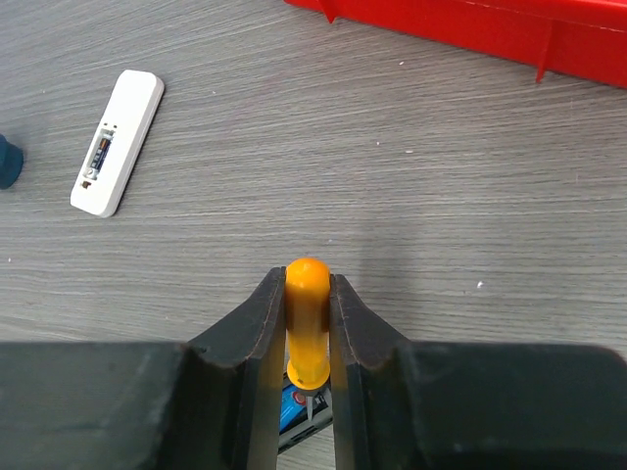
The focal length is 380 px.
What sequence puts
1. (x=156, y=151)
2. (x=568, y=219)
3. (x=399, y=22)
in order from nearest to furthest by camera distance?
(x=568, y=219) → (x=399, y=22) → (x=156, y=151)

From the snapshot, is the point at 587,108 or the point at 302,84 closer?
the point at 587,108

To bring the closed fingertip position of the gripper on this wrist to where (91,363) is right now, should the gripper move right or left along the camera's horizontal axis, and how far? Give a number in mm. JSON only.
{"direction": "left", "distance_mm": 16}

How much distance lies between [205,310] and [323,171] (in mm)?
130

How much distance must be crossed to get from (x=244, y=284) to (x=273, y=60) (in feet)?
0.572

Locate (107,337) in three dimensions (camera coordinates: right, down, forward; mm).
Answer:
(-168, 83, 307)

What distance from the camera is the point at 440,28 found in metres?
0.226

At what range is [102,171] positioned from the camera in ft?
1.051

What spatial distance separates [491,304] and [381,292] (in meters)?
0.060

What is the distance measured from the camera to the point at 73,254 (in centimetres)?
34.3

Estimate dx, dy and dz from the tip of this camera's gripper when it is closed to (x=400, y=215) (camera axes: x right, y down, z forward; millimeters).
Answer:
(55, -29, 85)

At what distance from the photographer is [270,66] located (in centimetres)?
29.7

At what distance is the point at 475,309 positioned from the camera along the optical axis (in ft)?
0.681

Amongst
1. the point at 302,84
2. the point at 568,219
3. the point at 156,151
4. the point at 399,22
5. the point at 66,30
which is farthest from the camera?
the point at 66,30

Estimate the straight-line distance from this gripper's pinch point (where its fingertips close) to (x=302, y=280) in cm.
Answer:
2.2

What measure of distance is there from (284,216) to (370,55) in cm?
12.7

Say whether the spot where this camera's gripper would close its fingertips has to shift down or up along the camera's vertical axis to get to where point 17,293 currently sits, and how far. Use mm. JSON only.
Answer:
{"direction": "down", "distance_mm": 38}

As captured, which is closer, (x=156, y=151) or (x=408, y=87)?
(x=408, y=87)

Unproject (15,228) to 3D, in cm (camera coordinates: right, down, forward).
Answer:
(-30.4, -0.6, 38.5)

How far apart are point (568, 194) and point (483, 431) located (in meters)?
0.213

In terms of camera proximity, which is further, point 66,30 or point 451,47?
point 66,30

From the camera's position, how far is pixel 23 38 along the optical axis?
0.455 meters

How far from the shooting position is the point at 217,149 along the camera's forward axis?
0.991ft

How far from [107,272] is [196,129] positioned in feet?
0.466

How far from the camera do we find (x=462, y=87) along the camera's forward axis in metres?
0.235

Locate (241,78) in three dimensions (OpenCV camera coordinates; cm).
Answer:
(-5.9, -12.5, 30.6)

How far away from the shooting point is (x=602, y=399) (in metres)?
0.031
